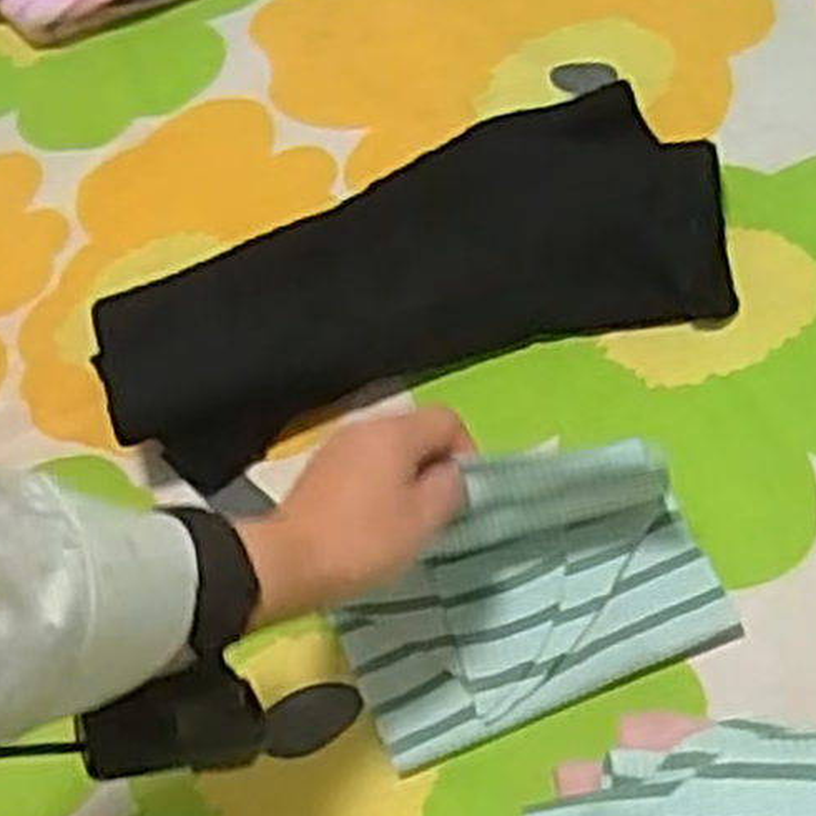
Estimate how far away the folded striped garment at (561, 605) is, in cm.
61.7
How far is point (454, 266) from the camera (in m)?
0.732
